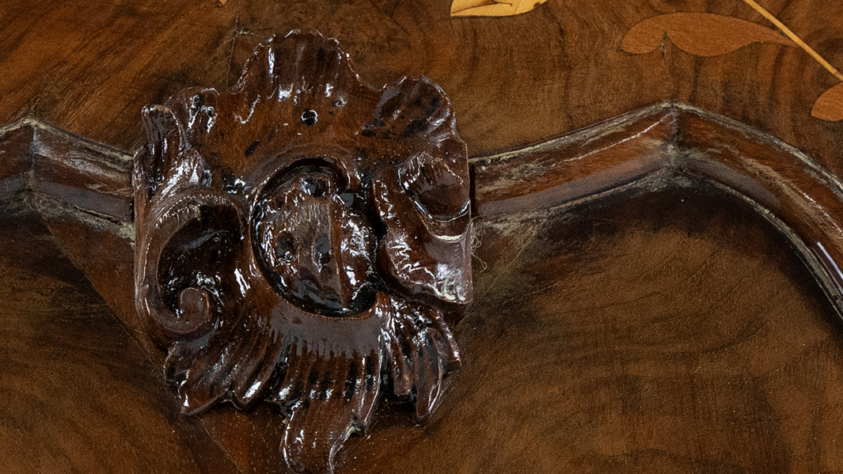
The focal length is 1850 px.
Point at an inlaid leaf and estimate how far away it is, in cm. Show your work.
Location: (697, 33)
Edge pixels: (622, 35), (791, 42)
Apparent span = √((791 − 622)² + (42 − 35)²) = 169 px
Actual span ≈ 4.1 cm
Depth = focal length × actual span ÷ apparent span = 1850 × 4.1 ÷ 169 = 44.9 cm
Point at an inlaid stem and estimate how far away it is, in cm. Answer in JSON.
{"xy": [838, 73], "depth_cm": 44.2}
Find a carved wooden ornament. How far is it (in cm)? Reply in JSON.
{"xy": [304, 243], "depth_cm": 40.5}
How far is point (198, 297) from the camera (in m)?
0.405
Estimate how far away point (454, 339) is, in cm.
41.6
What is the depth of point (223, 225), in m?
0.411
